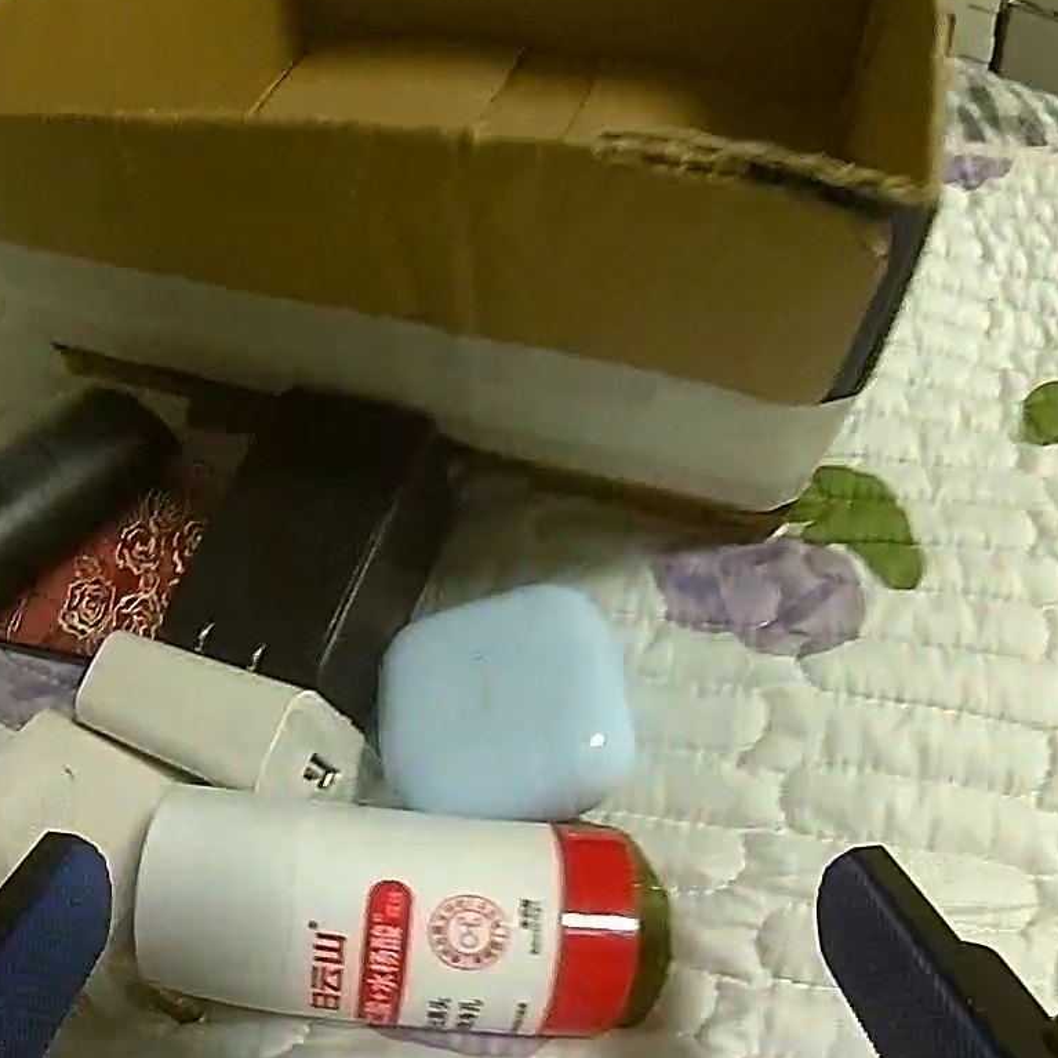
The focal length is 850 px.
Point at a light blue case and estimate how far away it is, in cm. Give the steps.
Location: (504, 708)
Endpoints: (378, 729), (623, 691)
Size in pixels = √((623 − 378)² + (729 − 691)²) = 248 px
Real size ≈ 4.7 cm
Depth = focal length × real size / size in pixels = 850 × 4.7 / 248 = 16.1 cm
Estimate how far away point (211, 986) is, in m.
0.117
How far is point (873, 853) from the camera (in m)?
0.098
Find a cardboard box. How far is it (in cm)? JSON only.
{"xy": [426, 36], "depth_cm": 27.4}
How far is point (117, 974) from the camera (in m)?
0.135
